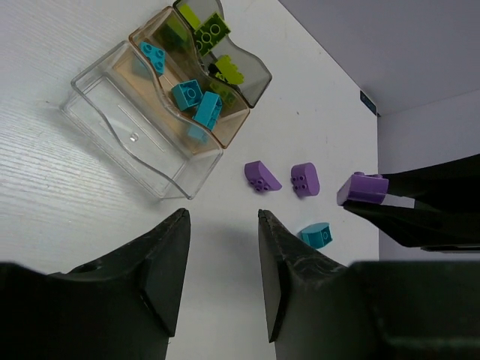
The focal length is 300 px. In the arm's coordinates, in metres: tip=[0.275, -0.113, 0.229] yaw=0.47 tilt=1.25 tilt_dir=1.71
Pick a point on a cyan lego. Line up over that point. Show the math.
Cyan lego: pixel (187, 93)
Spot straight below the gripper: (82, 233)
Gap right in the picture: about 0.097 m
Gap up in the picture: about 0.185 m
Picture right, in the arm's axes = (cos(yaw), sin(yaw)) = (cos(0.47), sin(0.47)) = (0.892, 0.453)
Picture up, in the arm's axes = (-sin(yaw), cos(yaw)) = (-0.453, 0.892)
Move = gap right * picture right + gap up * picture up = 0.097 * (0.892, 0.453) + 0.185 * (-0.453, 0.892) = (0.003, 0.209) m
Target = tip + move = (0.275, -0.113) + (0.003, 0.209) = (0.278, 0.096) m
Distance to move = sqrt(0.003^2 + 0.209^2) = 0.209 m
Lined up before the move (within 0.02 m)? 0.209 >= 0.02, so no
